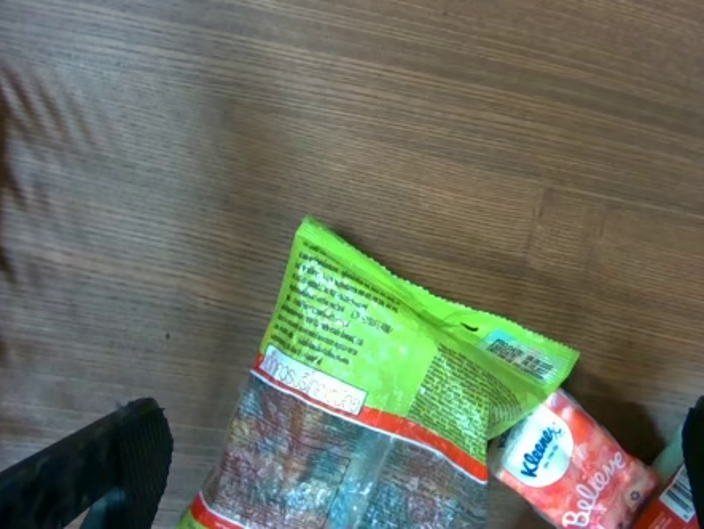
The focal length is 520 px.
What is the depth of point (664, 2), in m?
0.290
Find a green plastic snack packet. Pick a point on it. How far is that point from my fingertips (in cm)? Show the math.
Where the fingertips would meet: pixel (424, 426), depth ≈ 9.5 cm
Green plastic snack packet: pixel (398, 375), depth ≈ 22.2 cm
Forward = object depth − fingertip depth = 22.2 − 9.5 = 12.7 cm
Right of the fingertips ≈ -1.2 cm
Down from the fingertips ≈ 2.3 cm
Straight-line distance = √(forward² + right² + down²) = √(12.7² + (-1.2)² + 2.3²) = 13.0 cm
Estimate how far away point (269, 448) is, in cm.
22.9
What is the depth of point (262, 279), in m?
0.253
